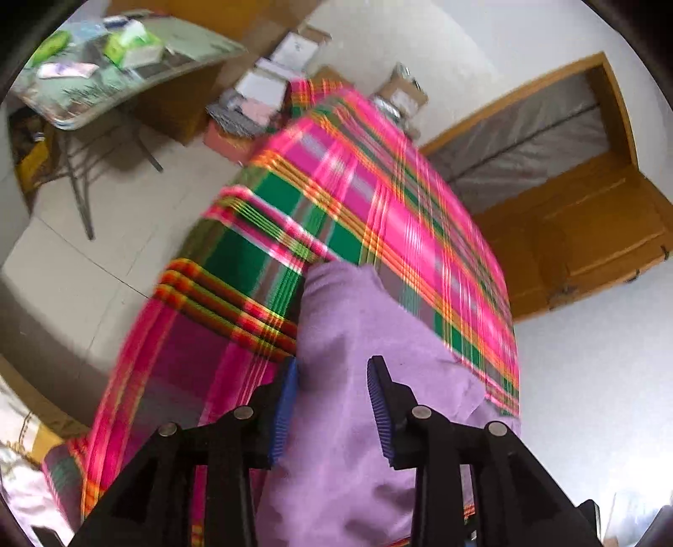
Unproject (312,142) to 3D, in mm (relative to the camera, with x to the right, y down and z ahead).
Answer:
(-24, -173, 258)

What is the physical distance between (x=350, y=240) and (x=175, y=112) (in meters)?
1.100

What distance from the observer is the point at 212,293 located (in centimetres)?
14.6

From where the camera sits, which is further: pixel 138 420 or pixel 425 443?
pixel 138 420

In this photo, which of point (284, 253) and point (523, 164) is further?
point (523, 164)

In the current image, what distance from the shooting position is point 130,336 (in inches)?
4.24

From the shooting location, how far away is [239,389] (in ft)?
0.454

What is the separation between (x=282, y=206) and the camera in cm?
20.2

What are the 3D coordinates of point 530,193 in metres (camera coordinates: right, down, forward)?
(1.487, -0.762, 1.417)

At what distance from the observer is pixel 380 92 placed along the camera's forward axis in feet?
3.066

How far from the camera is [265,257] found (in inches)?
7.03

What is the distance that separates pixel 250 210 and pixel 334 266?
77 millimetres

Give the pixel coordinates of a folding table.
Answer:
(125,75)

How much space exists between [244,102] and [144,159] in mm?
493

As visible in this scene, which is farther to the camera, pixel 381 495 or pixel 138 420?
pixel 381 495

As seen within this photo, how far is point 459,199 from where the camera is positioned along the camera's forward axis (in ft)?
5.808

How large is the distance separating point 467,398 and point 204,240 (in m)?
0.261

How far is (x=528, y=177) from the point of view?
4.525 ft

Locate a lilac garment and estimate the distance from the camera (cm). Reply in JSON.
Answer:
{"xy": [358, 349], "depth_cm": 15.8}
